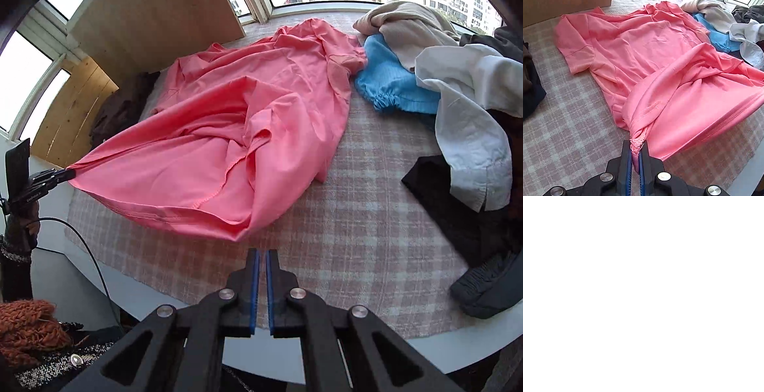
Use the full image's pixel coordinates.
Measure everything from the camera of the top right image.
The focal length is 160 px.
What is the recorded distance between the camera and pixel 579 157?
22.8cm

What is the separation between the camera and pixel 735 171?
0.287 m

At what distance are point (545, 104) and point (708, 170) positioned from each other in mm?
329

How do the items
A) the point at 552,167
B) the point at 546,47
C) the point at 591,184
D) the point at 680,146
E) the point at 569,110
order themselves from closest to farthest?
the point at 591,184 < the point at 680,146 < the point at 552,167 < the point at 569,110 < the point at 546,47

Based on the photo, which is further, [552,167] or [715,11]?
[715,11]

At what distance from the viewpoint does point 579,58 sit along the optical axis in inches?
12.24

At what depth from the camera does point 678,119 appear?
0.156m

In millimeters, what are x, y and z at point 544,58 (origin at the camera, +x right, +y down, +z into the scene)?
(-217, -90, 302)

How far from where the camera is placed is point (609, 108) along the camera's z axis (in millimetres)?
283

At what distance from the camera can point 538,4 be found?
315mm

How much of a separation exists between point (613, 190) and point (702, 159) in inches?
10.16

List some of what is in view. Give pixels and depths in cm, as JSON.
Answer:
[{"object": "checked table cover", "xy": [554, 134], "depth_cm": 23.4}, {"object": "pink shirt", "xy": [651, 61], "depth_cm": 36.3}]

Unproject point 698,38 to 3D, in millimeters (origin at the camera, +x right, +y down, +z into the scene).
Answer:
(178, -189, 471)

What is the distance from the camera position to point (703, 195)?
6.6 centimetres

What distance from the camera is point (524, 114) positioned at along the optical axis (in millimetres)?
224

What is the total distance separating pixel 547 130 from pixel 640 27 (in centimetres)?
33.3

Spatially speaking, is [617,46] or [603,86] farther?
[617,46]

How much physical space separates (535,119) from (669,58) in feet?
1.053
